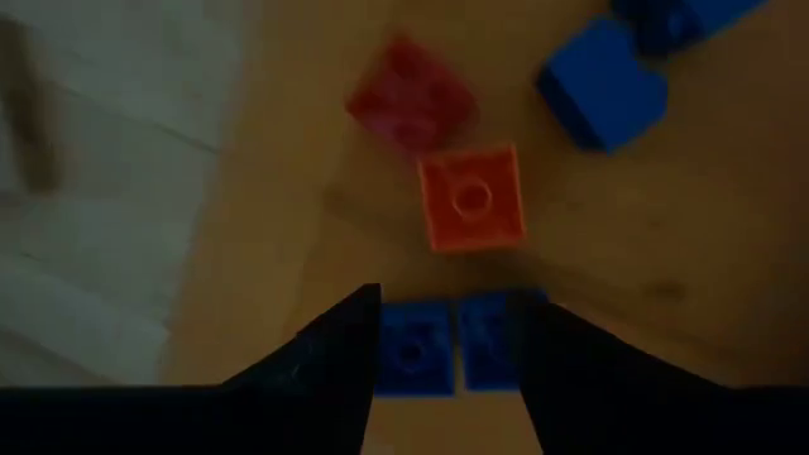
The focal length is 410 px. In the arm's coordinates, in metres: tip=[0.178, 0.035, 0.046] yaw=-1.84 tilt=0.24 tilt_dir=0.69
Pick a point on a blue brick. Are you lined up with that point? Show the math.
Blue brick: at (445, 344)
Spot straight below the gripper: (462, 245)
Offset right in the image: about -0.004 m
Offset up in the image: about -0.032 m
Image right, in the arm's axes = (cos(yaw), sin(yaw)) = (cos(-1.84), sin(-1.84)) = (-0.266, -0.964)
Image up, in the arm's axes = (-sin(yaw), cos(yaw)) = (0.964, -0.266)
Move = offset right * image right + offset up * image up = -0.004 * (-0.266, -0.964) + (-0.032) * (0.964, -0.266) = (-0.030, 0.012) m
New position = tip + move = (0.178, 0.035) + (-0.030, 0.012) = (0.148, 0.047) m
Distance to move = sqrt((-0.030)^2 + 0.012^2) = 0.032 m
Lined up (within 0.02 m)? 0.032 >= 0.02, so no
